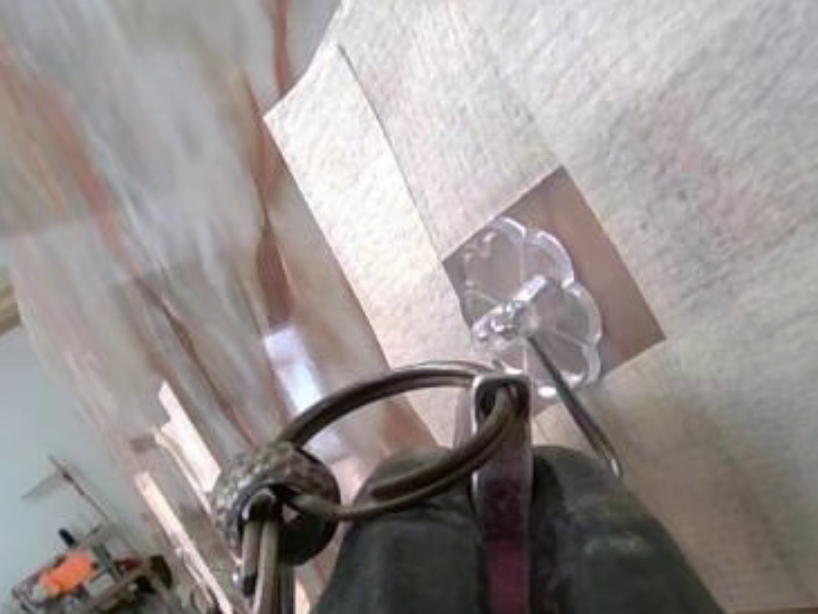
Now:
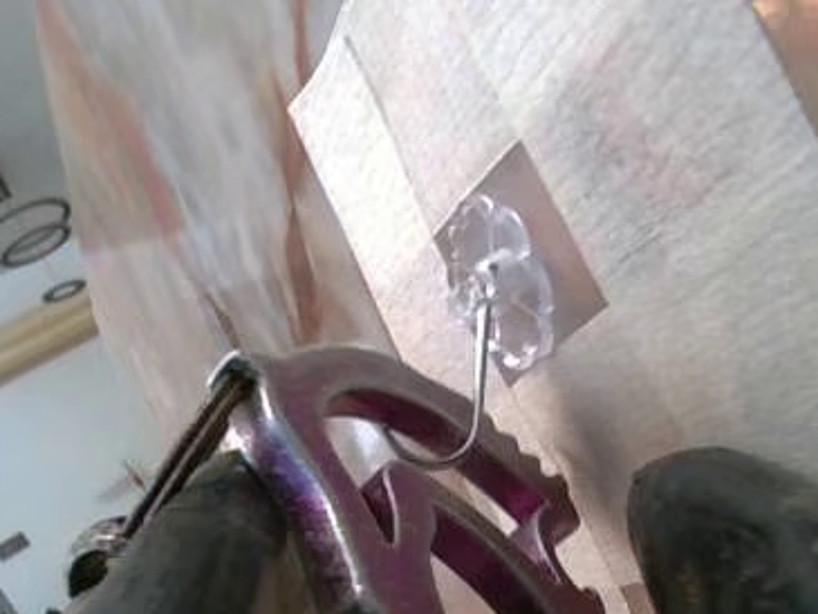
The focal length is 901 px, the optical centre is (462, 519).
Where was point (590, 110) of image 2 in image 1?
[649, 139]
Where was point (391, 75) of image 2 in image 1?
[396, 89]
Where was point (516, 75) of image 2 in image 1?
[558, 97]
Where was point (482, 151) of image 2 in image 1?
[513, 174]
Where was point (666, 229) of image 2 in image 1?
[739, 268]
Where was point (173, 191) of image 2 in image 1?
[115, 193]
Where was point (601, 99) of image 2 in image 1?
[665, 129]
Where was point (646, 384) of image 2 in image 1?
[702, 424]
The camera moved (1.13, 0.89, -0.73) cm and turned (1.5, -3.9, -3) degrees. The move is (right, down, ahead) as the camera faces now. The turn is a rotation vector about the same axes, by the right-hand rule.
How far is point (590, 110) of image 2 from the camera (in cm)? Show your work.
Same point in image 1: (649, 139)
Lens distortion: small
Corrected for the turn = (649, 139) rotated by (-1.5, 3.9, 3) degrees = (731, 172)
Shift in x = 731 - 590 = 141 px
Pixels from centre = 731 - 462 = 269 px
Depth = (focal length × move right - pixels from centre × move ahead) / shift = (901 × 1.13 - 269 × (-0.73)) / 141 = (1018.13 - (-196.37)) / 141 = 1214.5 / 141 = 8.6 cm
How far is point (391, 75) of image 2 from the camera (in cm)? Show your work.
Same point in image 1: (396, 89)
Lens distortion: small
Corrected for the turn = (396, 89) rotated by (-1.5, 3.9, 3) degrees = (479, 117)
Shift in x = 479 - 391 = 88 px
Pixels from centre = 479 - 462 = 17 px
Depth = (focal length × move right - pixels from centre × move ahead) / shift = (901 × 1.13 - 17 × (-0.73)) / 88 = (1018.13 - (-12.41)) / 88 = 1030.54 / 88 = 11.7 cm
